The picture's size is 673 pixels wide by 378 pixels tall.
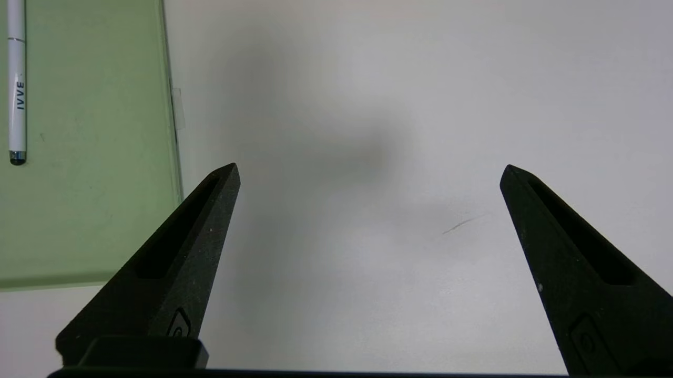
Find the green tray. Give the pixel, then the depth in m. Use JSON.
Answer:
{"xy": [94, 157], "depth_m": 0.256}

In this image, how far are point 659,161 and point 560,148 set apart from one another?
6.7 cm

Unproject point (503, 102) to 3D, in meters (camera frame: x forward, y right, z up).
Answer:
(0.241, 0.117, 0.063)

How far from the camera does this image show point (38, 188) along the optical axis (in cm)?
25.9

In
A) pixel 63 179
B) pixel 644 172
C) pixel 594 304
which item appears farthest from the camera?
pixel 63 179

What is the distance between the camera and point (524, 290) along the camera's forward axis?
9.57 inches

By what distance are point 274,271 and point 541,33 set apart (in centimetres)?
25.7

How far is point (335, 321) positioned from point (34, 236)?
24.0 centimetres

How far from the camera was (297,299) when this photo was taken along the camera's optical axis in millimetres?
253

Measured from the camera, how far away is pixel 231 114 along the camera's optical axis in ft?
0.825

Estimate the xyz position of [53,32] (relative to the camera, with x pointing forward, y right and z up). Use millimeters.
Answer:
(254, -215, 120)

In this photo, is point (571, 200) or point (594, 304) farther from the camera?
point (571, 200)

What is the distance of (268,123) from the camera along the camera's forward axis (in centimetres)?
25.0

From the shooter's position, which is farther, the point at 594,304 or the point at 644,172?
the point at 644,172

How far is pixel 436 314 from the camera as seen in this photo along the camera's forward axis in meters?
0.247

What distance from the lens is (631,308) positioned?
0.064 meters

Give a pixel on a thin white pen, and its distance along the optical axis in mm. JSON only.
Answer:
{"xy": [17, 84], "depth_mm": 251}

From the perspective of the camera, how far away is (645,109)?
0.236 m

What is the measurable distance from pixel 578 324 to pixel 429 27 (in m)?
0.223
